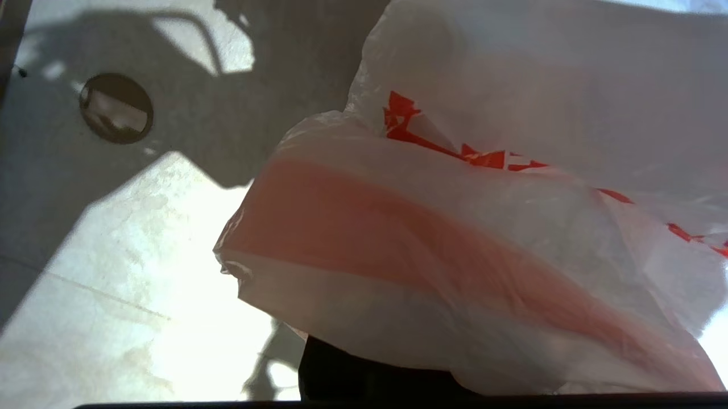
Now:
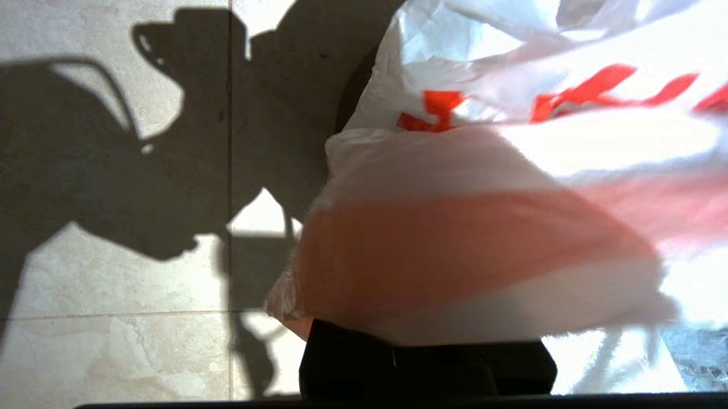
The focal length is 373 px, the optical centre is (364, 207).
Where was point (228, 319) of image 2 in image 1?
[259, 361]
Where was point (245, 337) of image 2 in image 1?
[262, 381]
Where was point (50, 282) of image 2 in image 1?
[138, 274]
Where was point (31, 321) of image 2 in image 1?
[106, 297]
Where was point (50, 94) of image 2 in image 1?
[221, 139]
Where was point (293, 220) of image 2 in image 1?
hidden
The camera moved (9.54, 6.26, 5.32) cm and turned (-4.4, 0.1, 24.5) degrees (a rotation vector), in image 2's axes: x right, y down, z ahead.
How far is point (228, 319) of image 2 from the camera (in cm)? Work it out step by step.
Match in image 1: (259, 361)
Lens distortion: small
Corrected for the turn = (259, 361) rotated by (4.4, -0.1, -24.5) degrees = (327, 358)
Shift in x = 327 - 228 = 99 px
Pixels from centre = 327 - 364 = -37 px
Depth = (focal length · move right - pixels from centre · move ahead) / shift = (373 · 9.54 - (-37) · 5.32) / 99 = (3558.42 - (-196.84)) / 99 = 3755.26 / 99 = 37.9 cm
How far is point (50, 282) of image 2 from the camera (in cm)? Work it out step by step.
Match in image 1: (138, 274)
Lens distortion: small
Corrected for the turn = (138, 274) rotated by (4.4, -0.1, -24.5) degrees = (183, 331)
Shift in x = 183 - 50 = 133 px
Pixels from centre = 183 - 364 = -181 px
Depth = (focal length · move right - pixels from centre · move ahead) / shift = (373 · 9.54 - (-181) · 5.32) / 133 = (3558.42 - (-962.92)) / 133 = 4521.34 / 133 = 34.0 cm
